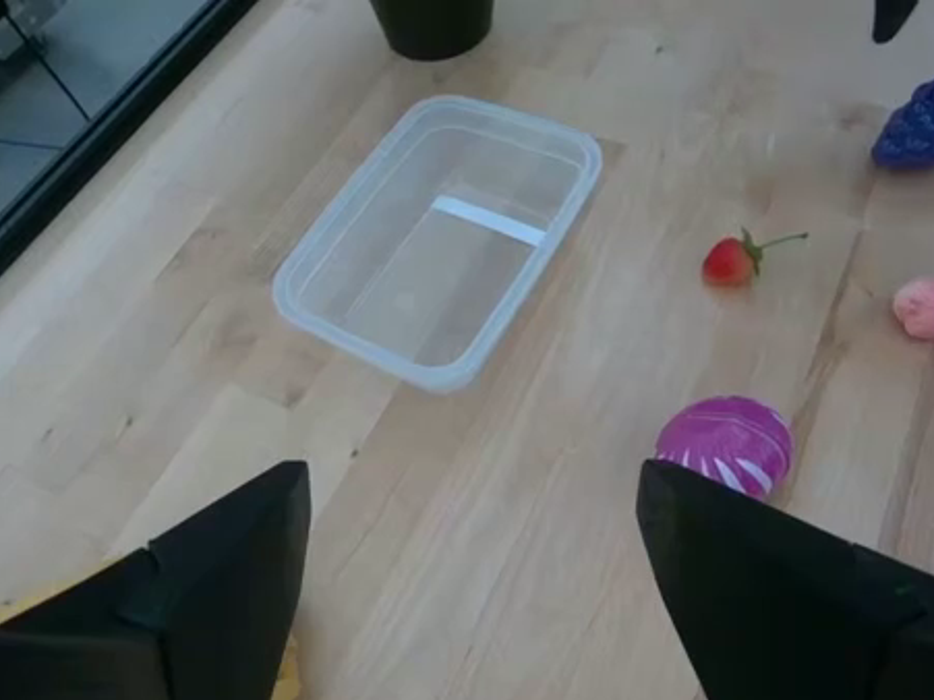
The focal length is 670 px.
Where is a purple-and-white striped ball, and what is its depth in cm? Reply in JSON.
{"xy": [725, 435], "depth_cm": 28.1}
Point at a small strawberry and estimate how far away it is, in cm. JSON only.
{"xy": [734, 259], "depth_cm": 35.4}
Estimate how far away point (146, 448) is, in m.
0.377
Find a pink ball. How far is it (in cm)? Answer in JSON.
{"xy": [932, 299], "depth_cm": 31.7}
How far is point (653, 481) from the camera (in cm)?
10.2
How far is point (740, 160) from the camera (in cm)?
40.5
